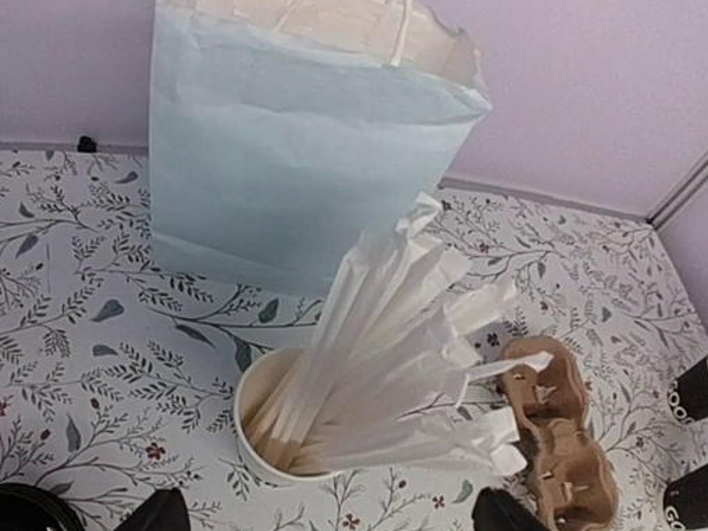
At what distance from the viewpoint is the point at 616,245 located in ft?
2.31

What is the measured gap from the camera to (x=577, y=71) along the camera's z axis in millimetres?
533

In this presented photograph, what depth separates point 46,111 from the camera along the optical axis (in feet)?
1.48

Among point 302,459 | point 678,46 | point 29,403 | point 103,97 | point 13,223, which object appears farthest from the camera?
point 678,46

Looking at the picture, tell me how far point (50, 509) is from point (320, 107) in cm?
29.4

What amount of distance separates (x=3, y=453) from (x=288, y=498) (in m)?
0.23

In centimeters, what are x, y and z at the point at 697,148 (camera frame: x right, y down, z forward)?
(61.7, -21.2, 68.2)

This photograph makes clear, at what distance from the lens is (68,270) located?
1.280ft

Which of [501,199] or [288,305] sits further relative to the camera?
[501,199]

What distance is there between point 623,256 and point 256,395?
2.132ft

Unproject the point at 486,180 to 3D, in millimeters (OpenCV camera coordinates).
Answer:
(197, -127, 681)

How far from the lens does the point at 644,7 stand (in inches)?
17.92

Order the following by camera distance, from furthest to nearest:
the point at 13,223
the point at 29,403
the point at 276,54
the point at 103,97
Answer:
1. the point at 103,97
2. the point at 13,223
3. the point at 29,403
4. the point at 276,54

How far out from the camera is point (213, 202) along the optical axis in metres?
0.34

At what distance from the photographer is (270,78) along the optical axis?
0.26 metres

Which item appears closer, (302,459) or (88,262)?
(302,459)

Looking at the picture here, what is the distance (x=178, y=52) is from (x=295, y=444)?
0.836 ft

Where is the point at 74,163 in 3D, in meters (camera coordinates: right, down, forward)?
(-0.313, -0.117, 0.461)

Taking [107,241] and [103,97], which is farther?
[103,97]

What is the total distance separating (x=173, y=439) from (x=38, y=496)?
13.0 cm

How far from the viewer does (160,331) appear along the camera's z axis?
39.0 cm

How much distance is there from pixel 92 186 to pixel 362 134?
1.074 feet

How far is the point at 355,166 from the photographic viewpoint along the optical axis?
1.031 ft
